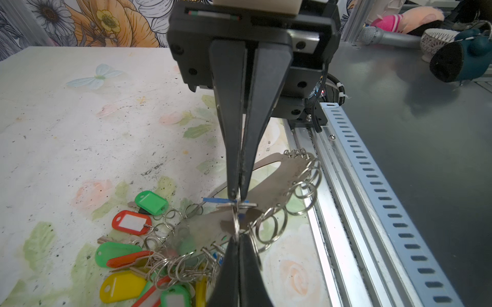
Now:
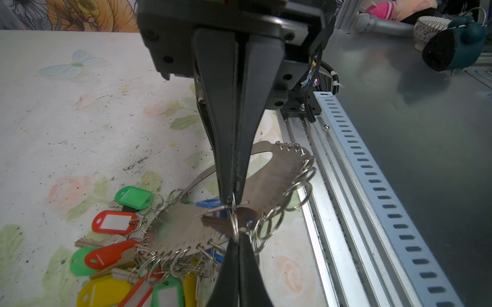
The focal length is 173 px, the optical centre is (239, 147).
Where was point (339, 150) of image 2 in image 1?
[344, 159]
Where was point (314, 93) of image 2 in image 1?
[321, 104]
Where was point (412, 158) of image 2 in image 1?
[418, 168]
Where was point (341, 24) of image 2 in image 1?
[348, 36]
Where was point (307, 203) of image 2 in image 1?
[313, 209]
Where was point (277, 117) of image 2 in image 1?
[285, 127]
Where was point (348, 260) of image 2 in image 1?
[353, 267]
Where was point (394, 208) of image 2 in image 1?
[400, 217]
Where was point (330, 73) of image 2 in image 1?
[336, 84]
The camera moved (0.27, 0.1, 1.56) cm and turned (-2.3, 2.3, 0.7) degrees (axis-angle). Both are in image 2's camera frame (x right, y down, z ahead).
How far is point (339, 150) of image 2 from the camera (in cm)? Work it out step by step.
Match in image 1: (344, 159)
Lens distortion: small
Without the rotation = (344, 159) rotated by (2.3, -2.3, -0.7) degrees = (335, 151)
Shift in x = 335 - 339 = -4 px, too small to triangulate
Estimated depth: about 26.5 cm
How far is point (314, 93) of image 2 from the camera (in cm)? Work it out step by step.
Match in image 1: (321, 104)
Lens distortion: small
Without the rotation = (321, 104) rotated by (2.3, -2.3, -0.7) degrees = (313, 96)
Shift in y = 96 - 93 = 3 px, too small to triangulate
Estimated depth: about 34.8 cm
